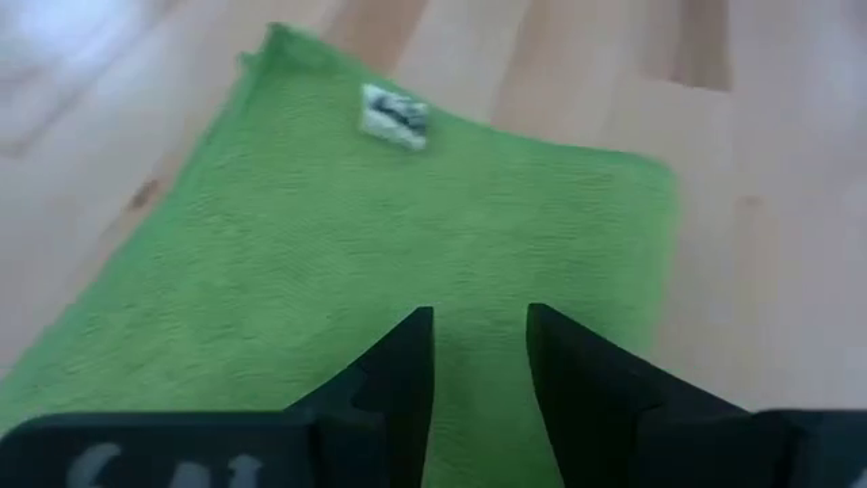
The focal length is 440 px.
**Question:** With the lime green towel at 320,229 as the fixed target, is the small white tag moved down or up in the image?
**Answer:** down

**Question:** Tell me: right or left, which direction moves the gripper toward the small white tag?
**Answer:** left

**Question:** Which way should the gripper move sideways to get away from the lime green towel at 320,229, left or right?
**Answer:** right

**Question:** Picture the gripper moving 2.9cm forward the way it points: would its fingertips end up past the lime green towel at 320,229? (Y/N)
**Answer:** N

